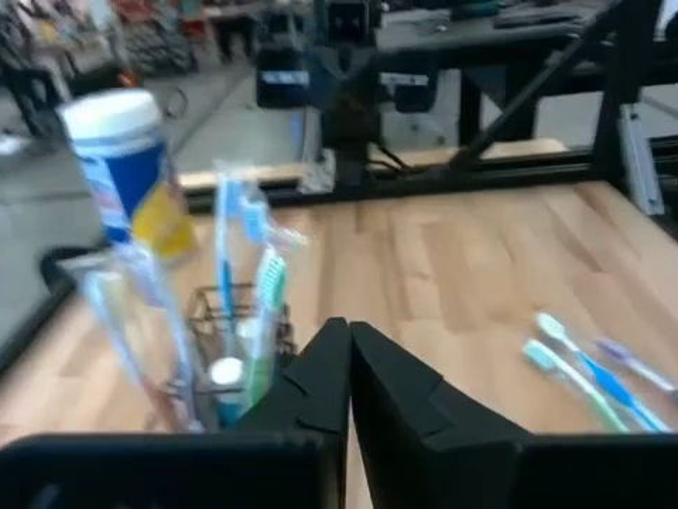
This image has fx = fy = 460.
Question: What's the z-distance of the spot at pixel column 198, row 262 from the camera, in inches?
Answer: 24.1

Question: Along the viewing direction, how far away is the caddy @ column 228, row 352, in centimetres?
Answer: 32.1

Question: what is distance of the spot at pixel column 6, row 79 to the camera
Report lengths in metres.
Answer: 3.720

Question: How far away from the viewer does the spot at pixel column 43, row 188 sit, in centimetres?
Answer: 326.4

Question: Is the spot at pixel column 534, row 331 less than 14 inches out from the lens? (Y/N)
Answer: N

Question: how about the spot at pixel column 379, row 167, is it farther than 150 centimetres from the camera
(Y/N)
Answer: N

